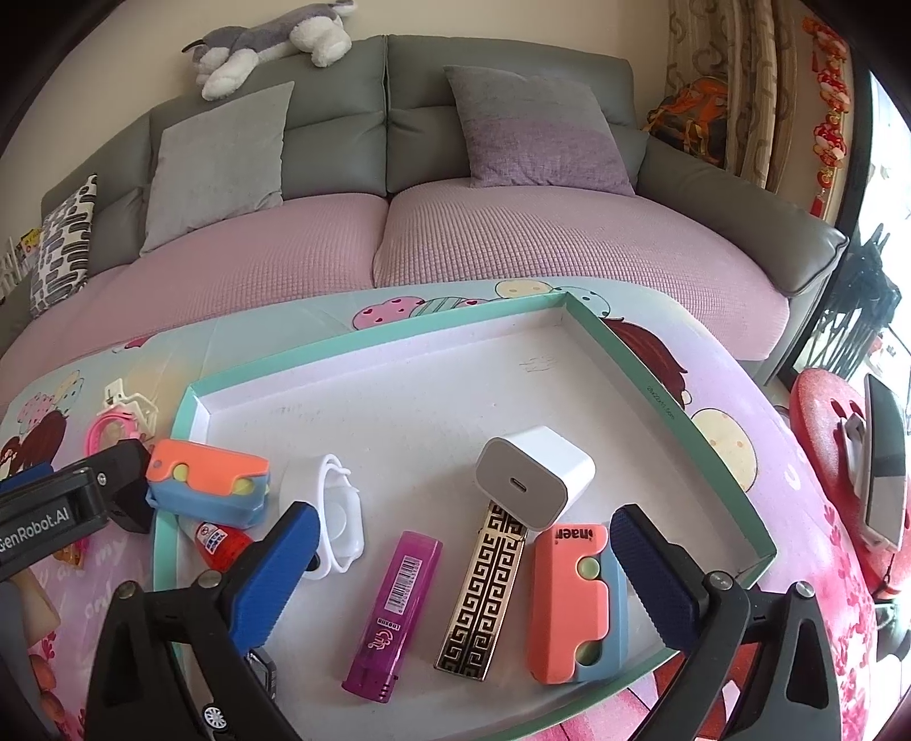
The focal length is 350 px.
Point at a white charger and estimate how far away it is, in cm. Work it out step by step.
Pixel: (533, 472)
Edge pixels: (491, 439), (572, 503)
Size in pixels = sqrt((572 - 491)**2 + (503 - 439)**2) = 103 px
Real size ~ 4.2 cm
Distance from the camera = focal length * real size / size in pixels = 350 * 4.2 / 103 = 14.3 cm
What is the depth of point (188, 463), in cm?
13.7
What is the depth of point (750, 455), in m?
0.174
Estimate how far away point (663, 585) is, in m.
0.070
